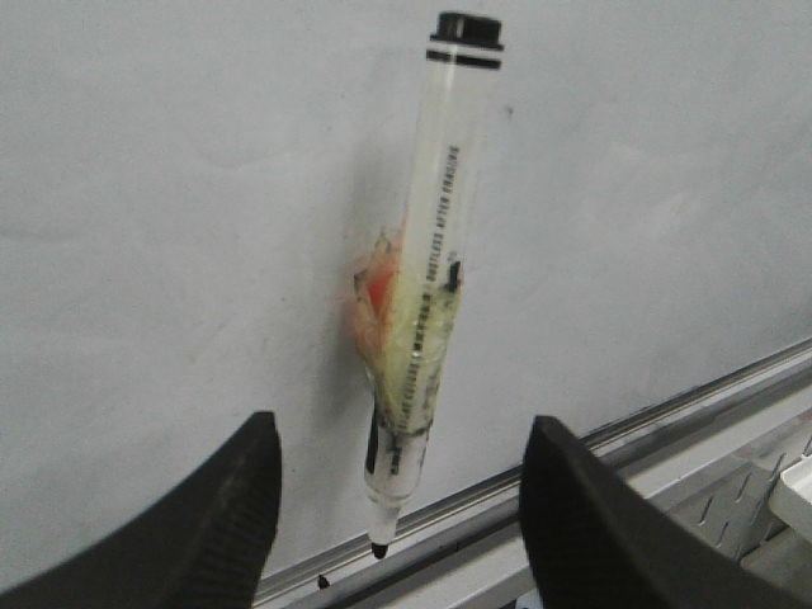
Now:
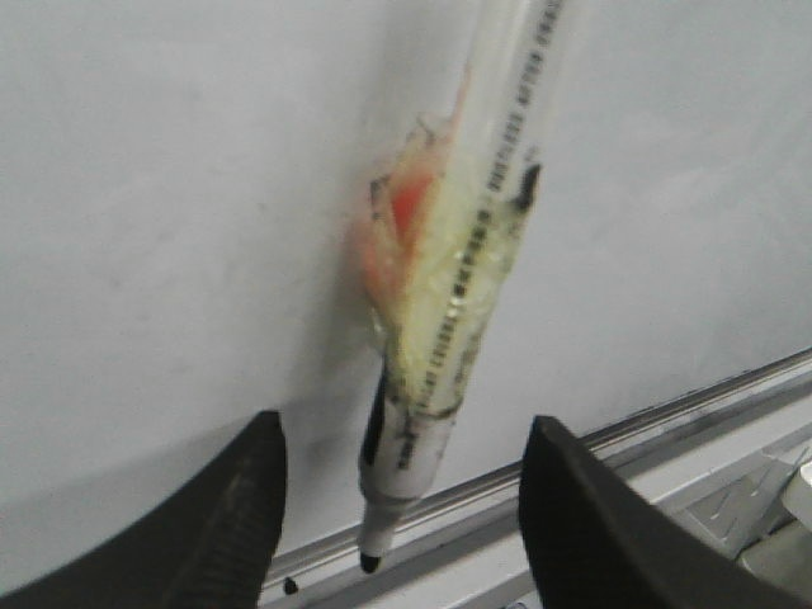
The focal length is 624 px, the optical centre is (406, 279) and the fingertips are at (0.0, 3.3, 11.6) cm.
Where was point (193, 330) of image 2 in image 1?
[241, 385]
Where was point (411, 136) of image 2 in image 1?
[378, 244]
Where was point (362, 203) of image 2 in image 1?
[350, 289]
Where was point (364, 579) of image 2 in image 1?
[382, 576]
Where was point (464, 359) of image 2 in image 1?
[428, 392]
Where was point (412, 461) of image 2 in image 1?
[400, 468]
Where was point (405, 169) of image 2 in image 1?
[375, 266]
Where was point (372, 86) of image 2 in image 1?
[348, 216]
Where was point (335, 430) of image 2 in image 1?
[347, 454]
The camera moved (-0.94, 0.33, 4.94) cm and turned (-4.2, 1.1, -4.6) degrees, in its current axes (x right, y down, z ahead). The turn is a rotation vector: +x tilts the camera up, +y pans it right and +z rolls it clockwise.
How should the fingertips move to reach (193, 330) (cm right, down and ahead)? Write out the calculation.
Same point in image 1: (241, 385)
Lens distortion: small
With the camera's turn undone = (241, 385) rotated by (4.2, -1.1, 4.6) degrees = (224, 325)
Parallax in x = 224 - 193 = 31 px
Pixels from centre = 224 - 406 = -182 px
Depth = (focal length * move right - pixels from centre * move ahead) / parallax = (624 * (-0.94) - (-182) * 4.94) / 31 = (-586.56 - (-899.08)) / 31 = 312.52 / 31 = 10.1 cm
Right of the camera = (x - centre x) * depth / focal length = (193 - 406) * 10.1 / 624 = -3.4 cm
Down from the camera = (y - centre y) * depth / focal length = (330 - 279) * 10.1 / 624 = 0.8 cm
Offset = (right, down, depth) - fingertips = (-3.4, 0.8, 10.1) - (0.0, 3.3, 11.6) = (-3.4, -2.5, -1.5) cm
Would the fingertips close on that exact spot? no
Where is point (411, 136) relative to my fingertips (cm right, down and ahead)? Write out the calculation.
Same point in image 1: (378, 244)
Lens distortion: small
With the camera's turn undone = (378, 244) rotated by (4.2, -1.1, 4.6) degrees = (371, 195)
Parallax in y = 195 - 136 = 59 px
Pixels from centre = 195 - 279 = -84 px
Depth = (focal length * move down - pixels from centre * move ahead) / parallax = (624 * 0.33 - (-84) * 4.94) / 59 = (205.92 - (-414.96)) / 59 = 620.88 / 59 = 10.5 cm
Right of the camera = (x - centre x) * depth / focal length = (411 - 406) * 10.5 / 624 = 0.1 cm
Down from the camera = (y - centre y) * depth / focal length = (136 - 279) * 10.5 / 624 = -2.4 cm
Offset = (right, down, depth) - fingertips = (0.1, -2.4, 10.5) - (0.0, 3.3, 11.6) = (0.1, -5.7, -1.1) cm
Would the fingertips close on that exact spot? no
